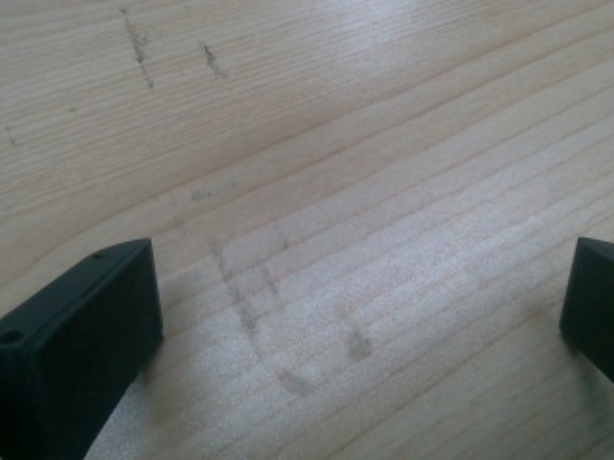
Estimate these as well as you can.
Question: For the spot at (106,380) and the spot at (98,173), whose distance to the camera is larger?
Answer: the spot at (98,173)

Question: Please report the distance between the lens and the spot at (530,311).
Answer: 10.3 cm

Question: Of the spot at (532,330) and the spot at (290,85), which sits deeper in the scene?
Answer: the spot at (290,85)

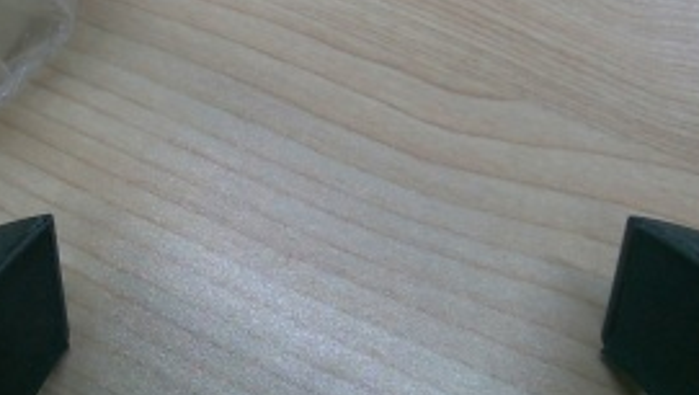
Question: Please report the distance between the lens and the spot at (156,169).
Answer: 10.8 cm

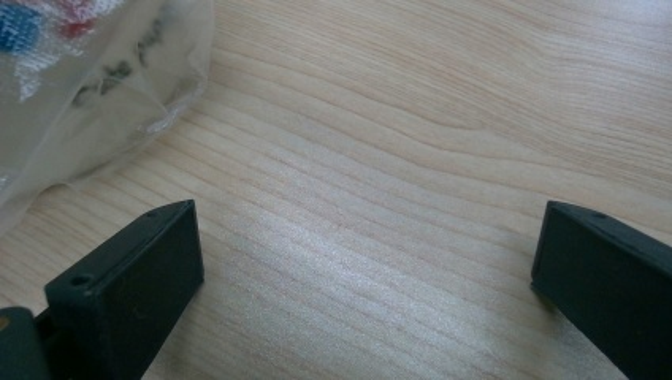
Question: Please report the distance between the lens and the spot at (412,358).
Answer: 8.8 cm

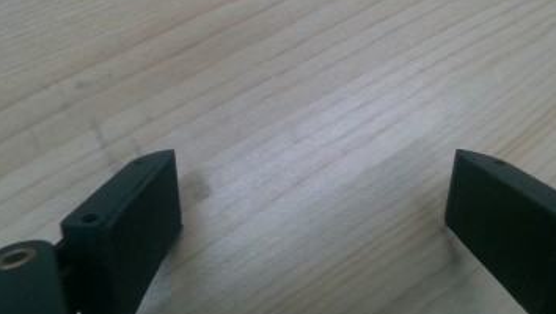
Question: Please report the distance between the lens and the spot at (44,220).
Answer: 10.8 cm

